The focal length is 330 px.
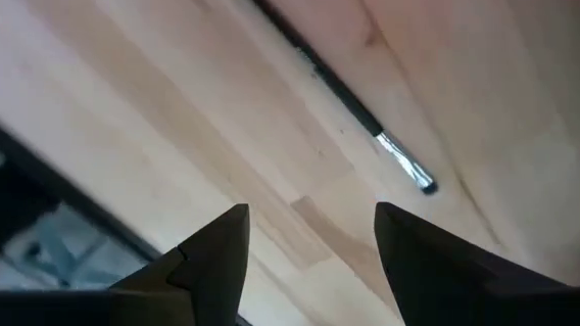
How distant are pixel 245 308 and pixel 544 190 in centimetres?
20.3

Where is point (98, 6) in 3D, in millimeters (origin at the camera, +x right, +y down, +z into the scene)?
(-84, -68, 144)

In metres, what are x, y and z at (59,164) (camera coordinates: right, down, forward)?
(-0.135, 0.001, 0.192)

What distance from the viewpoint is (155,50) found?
0.496ft

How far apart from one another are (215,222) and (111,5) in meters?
0.12

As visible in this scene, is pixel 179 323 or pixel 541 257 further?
pixel 541 257

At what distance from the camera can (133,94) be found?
16.4 cm

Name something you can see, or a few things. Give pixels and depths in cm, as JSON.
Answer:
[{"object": "thin brush", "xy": [342, 90], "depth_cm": 15.2}]

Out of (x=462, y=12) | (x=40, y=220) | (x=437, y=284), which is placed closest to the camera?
(x=437, y=284)

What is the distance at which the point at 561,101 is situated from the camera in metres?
0.14

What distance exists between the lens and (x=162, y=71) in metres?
0.16

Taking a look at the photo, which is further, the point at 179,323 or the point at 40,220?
the point at 40,220

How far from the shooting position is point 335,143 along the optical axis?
166mm

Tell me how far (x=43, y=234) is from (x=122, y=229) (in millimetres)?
58

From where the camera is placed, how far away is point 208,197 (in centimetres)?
19.4

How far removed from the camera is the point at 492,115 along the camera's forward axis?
15.1cm

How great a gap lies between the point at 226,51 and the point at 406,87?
82 mm

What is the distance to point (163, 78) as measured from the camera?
0.16 metres
